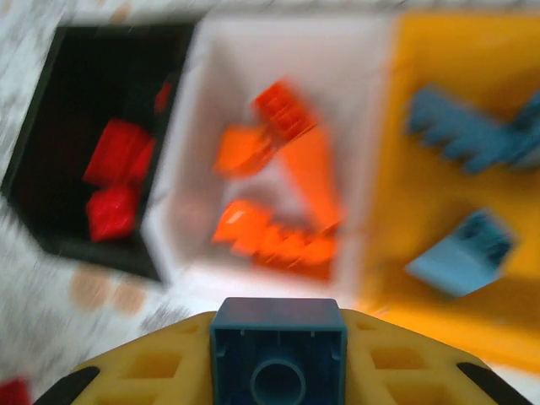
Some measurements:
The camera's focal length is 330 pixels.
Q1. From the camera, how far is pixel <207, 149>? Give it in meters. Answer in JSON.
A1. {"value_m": 0.225}

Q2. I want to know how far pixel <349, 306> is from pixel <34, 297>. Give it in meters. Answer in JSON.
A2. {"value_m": 0.280}

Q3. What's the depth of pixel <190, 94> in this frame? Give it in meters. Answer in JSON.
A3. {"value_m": 0.201}

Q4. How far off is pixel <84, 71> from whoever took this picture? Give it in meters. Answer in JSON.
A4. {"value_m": 0.262}

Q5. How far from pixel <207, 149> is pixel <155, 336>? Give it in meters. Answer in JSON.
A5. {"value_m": 0.164}

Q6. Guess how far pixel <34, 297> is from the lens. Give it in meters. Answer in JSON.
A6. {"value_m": 0.291}

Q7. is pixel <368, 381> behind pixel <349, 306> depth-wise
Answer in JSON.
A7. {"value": false}

